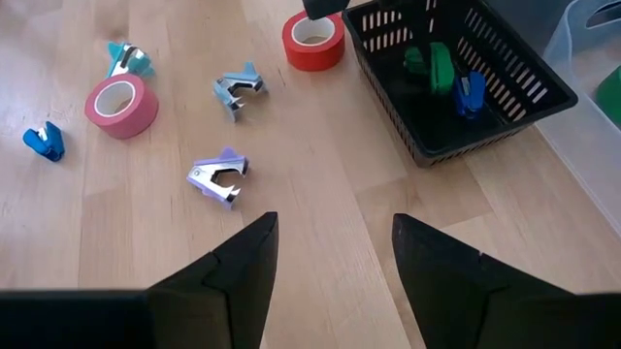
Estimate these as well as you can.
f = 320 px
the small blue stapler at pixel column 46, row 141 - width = 37 mm
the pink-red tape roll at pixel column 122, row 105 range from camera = 316 mm
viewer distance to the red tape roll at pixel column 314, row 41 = 327 mm
